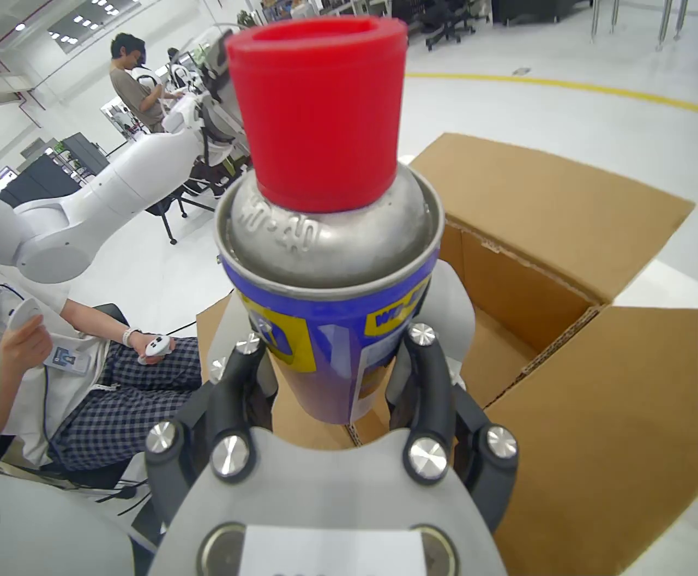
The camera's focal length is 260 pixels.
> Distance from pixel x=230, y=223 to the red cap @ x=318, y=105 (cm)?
4.2
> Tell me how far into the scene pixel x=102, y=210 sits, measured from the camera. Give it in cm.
37.9
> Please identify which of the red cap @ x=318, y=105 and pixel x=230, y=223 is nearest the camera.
red cap @ x=318, y=105
